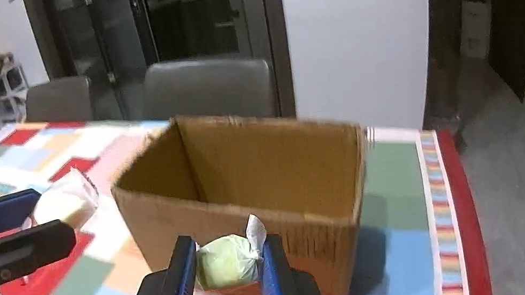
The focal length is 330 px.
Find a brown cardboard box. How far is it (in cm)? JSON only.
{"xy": [209, 174], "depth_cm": 45.6}
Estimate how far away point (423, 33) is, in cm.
108.6
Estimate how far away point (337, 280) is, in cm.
26.3
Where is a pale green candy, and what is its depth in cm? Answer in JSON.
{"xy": [227, 261], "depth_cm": 12.1}
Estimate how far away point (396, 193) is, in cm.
44.5
